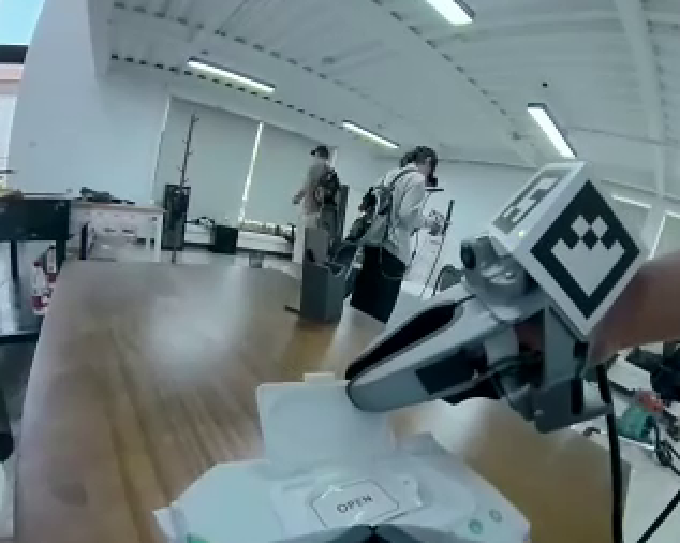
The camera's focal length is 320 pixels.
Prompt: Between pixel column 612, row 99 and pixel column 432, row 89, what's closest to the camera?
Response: Pixel column 612, row 99.

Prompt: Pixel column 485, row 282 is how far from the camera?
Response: 0.19 metres.

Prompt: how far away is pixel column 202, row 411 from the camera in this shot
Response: 0.26 metres.

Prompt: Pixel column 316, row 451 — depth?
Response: 0.16 metres.

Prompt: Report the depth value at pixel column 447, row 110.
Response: 4.23 metres.

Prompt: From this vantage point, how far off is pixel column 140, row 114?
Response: 4.83 metres.

